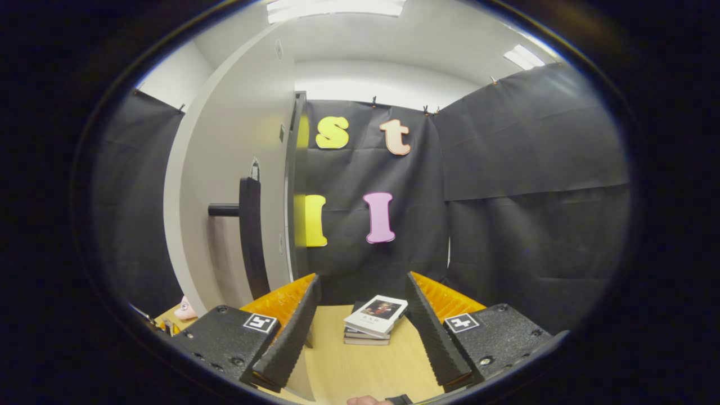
1. Using depth, how far is the spot at pixel (290, 126) from the spot at pixel (466, 98)? Tell me briefly.
About 42.8 inches.
2. Using depth, how far is the spot at pixel (330, 302) from the spot at pixel (401, 103)? Tell me briefly.
About 65.5 inches.
3. Using depth, how far is the spot at pixel (485, 261) from the spot at pixel (322, 88)? Tell me briefly.
About 65.4 inches.
4. The spot at pixel (322, 88): more than 30 inches from the lens or not? Write 1 for yes and 0 for no.
1
